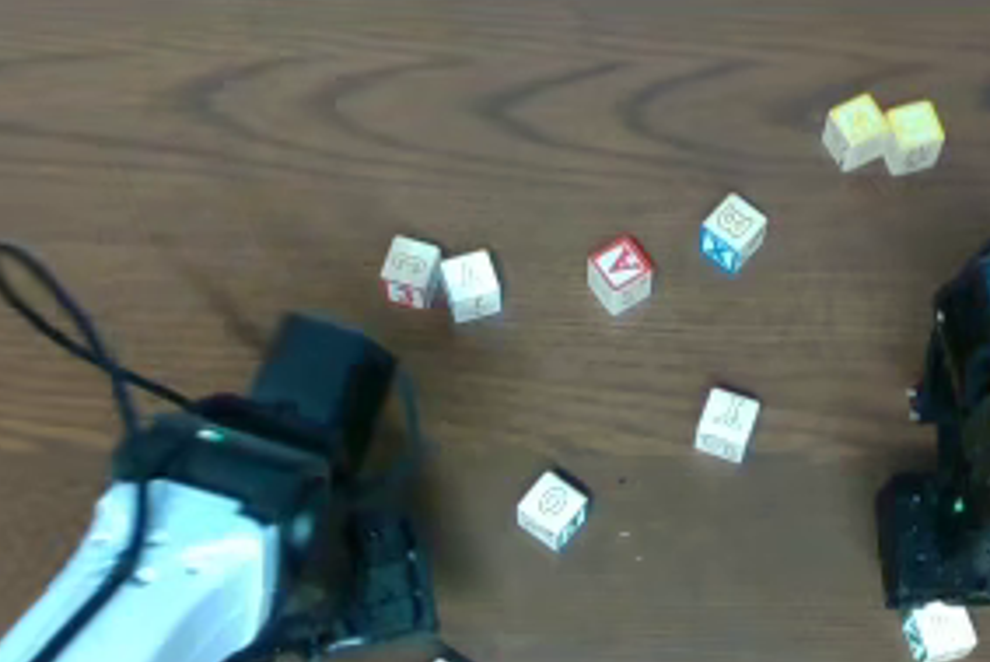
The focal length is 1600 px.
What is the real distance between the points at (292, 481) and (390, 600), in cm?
18.5
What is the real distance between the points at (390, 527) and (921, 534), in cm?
27.0
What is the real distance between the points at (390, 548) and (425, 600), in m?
0.034
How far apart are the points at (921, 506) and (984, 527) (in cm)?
6.2
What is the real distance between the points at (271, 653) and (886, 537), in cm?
32.2
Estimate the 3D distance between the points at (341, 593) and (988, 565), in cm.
31.7
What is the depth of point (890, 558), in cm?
83.3
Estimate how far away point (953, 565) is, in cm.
81.2
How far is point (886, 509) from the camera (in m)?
0.832
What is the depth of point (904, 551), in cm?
81.3
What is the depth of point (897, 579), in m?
0.809
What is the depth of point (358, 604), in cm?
77.7
